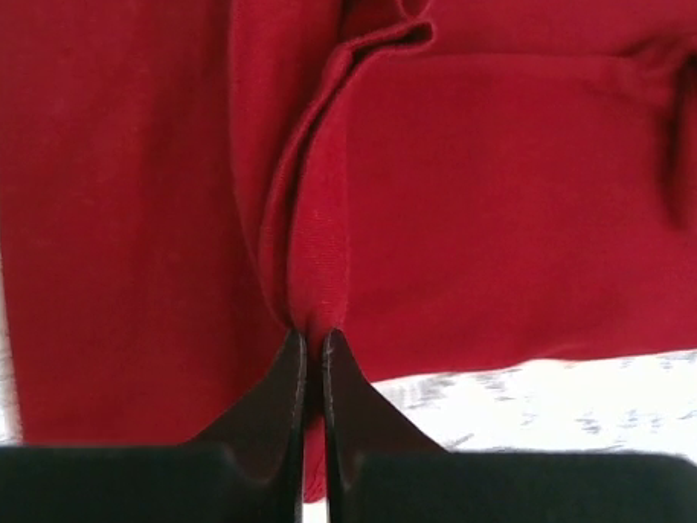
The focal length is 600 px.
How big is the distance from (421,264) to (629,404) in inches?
5.20

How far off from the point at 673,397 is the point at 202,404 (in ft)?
0.730

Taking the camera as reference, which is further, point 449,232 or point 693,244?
point 693,244

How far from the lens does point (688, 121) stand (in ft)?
0.788

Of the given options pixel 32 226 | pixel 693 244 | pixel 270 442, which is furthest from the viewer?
pixel 693 244

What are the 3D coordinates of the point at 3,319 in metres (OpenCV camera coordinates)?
(-0.121, 0.020, 0.203)

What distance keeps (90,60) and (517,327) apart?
18.9 cm

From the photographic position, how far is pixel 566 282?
0.831 ft

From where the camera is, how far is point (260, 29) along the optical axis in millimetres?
171

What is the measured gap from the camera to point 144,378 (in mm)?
209

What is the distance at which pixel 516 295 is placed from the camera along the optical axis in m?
0.248

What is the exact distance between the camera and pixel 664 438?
29.4cm

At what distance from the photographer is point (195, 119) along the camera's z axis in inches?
7.63

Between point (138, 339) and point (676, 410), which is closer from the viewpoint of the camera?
point (138, 339)

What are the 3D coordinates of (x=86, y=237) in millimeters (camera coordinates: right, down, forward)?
(-89, -8, 199)

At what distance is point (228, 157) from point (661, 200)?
182mm

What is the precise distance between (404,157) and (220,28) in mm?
80

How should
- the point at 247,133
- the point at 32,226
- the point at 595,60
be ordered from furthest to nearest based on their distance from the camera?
1. the point at 595,60
2. the point at 32,226
3. the point at 247,133

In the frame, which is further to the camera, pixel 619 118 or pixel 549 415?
pixel 549 415

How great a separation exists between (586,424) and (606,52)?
0.163m

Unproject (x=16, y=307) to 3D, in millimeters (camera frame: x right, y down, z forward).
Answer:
(-116, 16, 202)

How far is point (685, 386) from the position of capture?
291 mm

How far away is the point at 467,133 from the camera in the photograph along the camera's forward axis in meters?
0.230
